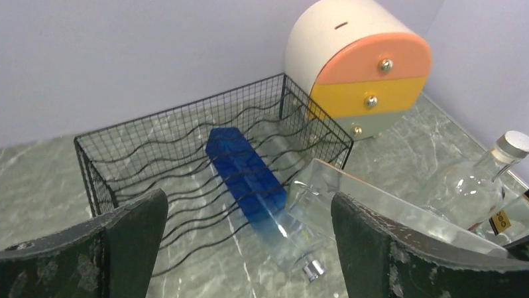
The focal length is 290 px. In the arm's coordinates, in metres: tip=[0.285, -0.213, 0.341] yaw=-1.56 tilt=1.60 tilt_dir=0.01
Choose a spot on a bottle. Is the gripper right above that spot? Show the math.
Bottle: pixel (291, 241)
Where the gripper would land: below the picture
Gap right in the picture ≈ 0.079 m
Gap up in the picture ≈ 0.116 m
Picture right, in the arm's axes = (cos(yaw), sin(yaw)) = (cos(-1.56), sin(-1.56)) = (0.011, -1.000)
Picture up, in the arm's axes = (-sin(yaw), cos(yaw)) = (1.000, 0.011)
Move = gap right · picture right + gap up · picture up = 0.079 · (0.011, -1.000) + 0.116 · (1.000, 0.011) = (0.117, -0.078) m
Goal = tip + move = (0.285, -0.213) + (0.117, -0.078) = (0.402, -0.291) m
Distance to move = √(0.117² + (-0.078)²) = 0.141 m
Lined up (within 0.02 m)? 0.141 ≥ 0.02, so no
